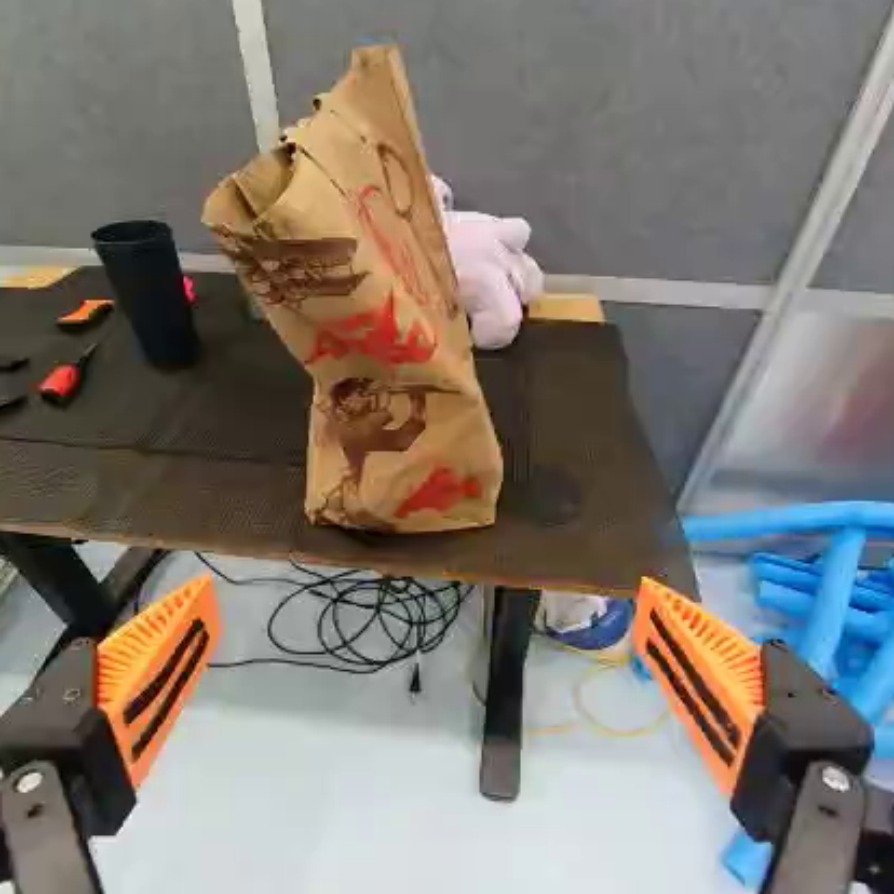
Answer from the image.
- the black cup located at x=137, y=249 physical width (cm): 7.6
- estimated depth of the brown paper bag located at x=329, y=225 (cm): 27.3
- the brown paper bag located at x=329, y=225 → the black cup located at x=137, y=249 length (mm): 450
